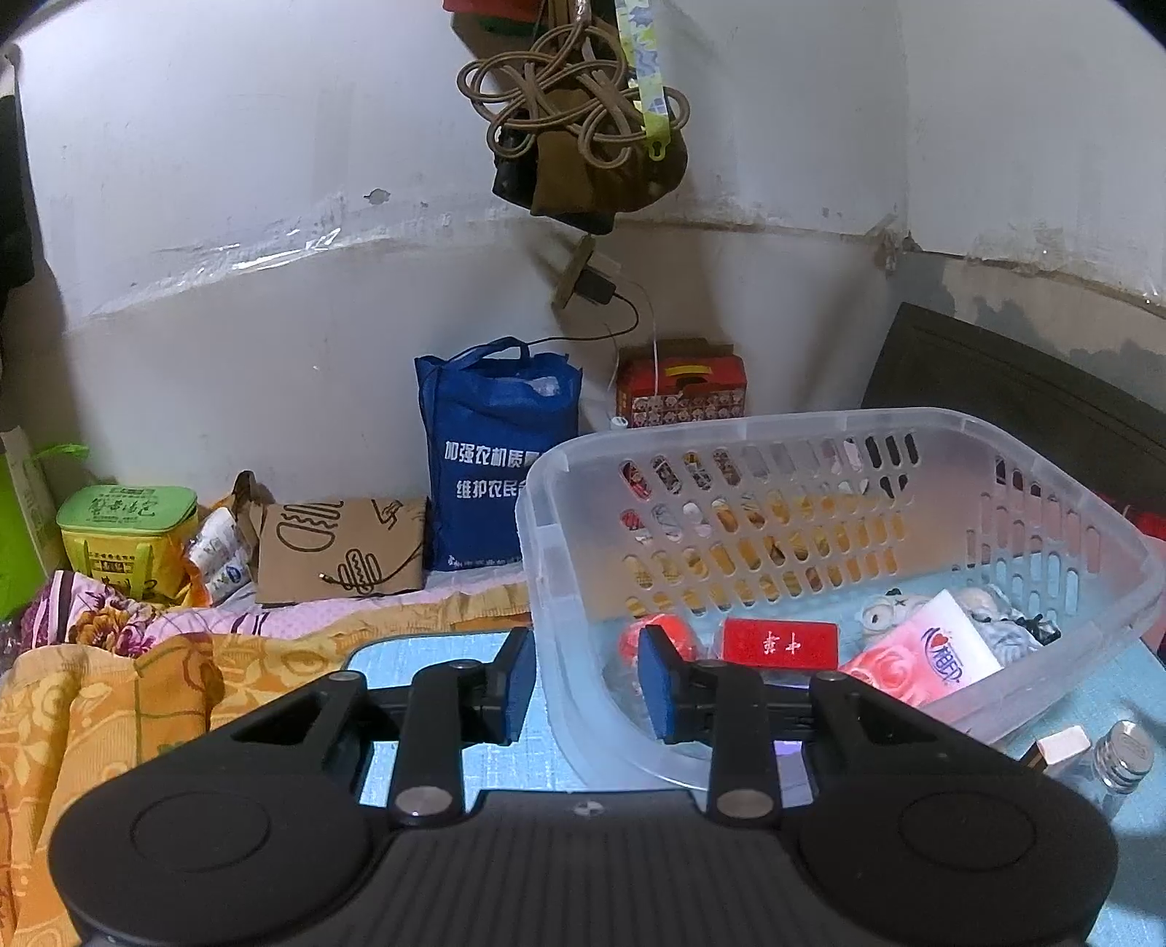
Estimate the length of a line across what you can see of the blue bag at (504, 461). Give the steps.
Actual span ≈ 36.1 cm
Endpoints: (496, 339), (512, 561)
Span in pixels = √((512 − 496)² + (561 − 339)²) = 223 px
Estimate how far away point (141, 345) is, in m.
0.626
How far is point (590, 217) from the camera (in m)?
0.709
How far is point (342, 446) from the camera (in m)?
0.845
